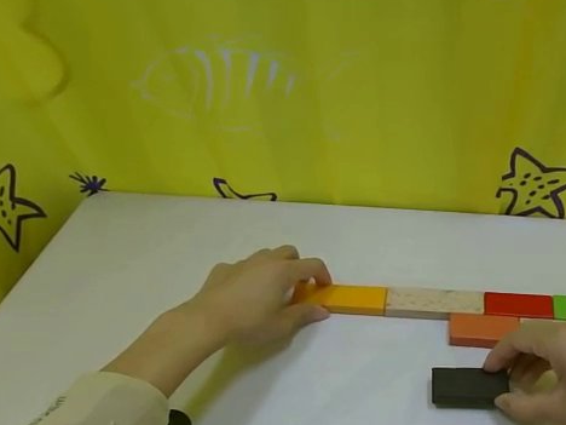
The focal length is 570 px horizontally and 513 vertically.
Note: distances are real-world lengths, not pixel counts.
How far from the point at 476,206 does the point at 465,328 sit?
17.9cm

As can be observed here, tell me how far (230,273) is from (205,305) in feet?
0.197

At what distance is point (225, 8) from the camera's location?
1.676 ft

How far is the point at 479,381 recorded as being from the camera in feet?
1.386

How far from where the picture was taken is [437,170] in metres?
0.582

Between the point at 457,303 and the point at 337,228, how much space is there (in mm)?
168

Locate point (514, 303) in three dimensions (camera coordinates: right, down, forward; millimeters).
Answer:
(208, 89, 485)

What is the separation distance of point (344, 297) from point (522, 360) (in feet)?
0.565

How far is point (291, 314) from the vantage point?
1.605 ft

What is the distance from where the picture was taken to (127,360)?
1.296ft

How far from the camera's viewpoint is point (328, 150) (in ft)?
1.965

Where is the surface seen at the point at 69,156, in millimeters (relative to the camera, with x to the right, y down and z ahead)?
(-232, -64, 692)

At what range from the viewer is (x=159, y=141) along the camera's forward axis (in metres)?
0.644

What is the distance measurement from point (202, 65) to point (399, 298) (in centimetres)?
28.9

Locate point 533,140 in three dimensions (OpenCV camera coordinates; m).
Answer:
(0.235, -0.076, 0.525)

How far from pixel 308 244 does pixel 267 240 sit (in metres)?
0.044

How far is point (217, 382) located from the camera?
47.8 centimetres

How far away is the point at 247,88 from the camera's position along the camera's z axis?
55.8cm
